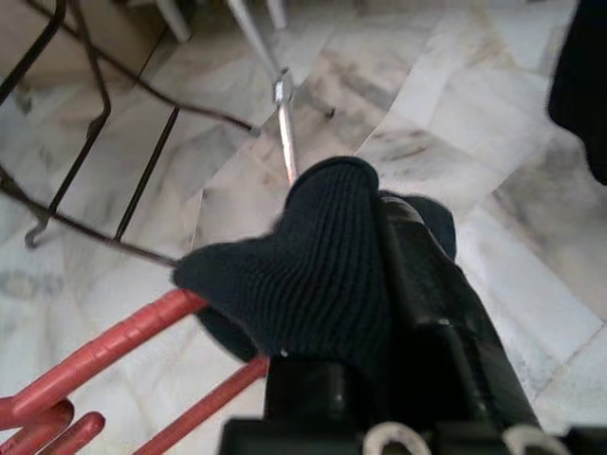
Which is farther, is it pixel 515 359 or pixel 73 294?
pixel 73 294

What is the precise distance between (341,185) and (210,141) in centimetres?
111.6

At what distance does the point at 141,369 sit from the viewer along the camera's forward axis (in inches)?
33.70

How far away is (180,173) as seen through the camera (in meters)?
1.09

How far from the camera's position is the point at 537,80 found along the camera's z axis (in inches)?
38.15

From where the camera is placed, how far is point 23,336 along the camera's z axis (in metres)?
0.98

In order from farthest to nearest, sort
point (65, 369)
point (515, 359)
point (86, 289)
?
1. point (86, 289)
2. point (515, 359)
3. point (65, 369)

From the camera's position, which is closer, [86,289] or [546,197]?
[546,197]

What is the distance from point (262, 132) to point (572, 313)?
2.803 feet

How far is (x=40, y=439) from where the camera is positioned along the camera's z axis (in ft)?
0.38

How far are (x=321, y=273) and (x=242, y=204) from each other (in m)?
0.94

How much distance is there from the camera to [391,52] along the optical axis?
1.15 meters

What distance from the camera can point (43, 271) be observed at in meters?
1.07

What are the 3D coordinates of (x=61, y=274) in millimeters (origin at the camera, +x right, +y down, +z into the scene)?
(-673, 145, 1045)

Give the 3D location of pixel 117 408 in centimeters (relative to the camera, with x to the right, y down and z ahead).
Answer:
(-41.3, 41.1, 83.2)

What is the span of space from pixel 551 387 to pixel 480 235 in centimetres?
30.8

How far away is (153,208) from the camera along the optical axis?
105.1 cm

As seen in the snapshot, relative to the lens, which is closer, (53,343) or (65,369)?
(65,369)

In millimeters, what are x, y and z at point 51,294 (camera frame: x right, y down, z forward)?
(-684, 196, 1021)

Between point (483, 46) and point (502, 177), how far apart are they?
0.44 metres

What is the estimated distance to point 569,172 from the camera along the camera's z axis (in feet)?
2.76

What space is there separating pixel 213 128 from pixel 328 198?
1155 mm

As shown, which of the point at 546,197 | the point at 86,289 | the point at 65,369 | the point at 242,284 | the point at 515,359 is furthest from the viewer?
the point at 86,289
